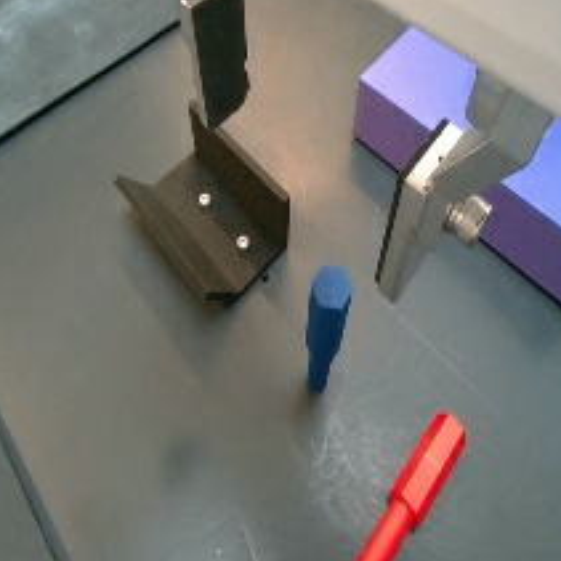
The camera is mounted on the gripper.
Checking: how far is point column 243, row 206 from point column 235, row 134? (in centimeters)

7.8 centimeters

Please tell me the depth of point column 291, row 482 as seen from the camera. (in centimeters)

27.8 centimeters

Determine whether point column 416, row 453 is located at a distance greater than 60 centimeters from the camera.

no

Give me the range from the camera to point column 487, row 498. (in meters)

0.274 meters

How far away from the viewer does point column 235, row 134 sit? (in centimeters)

41.3 centimeters

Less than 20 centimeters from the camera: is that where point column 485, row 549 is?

no

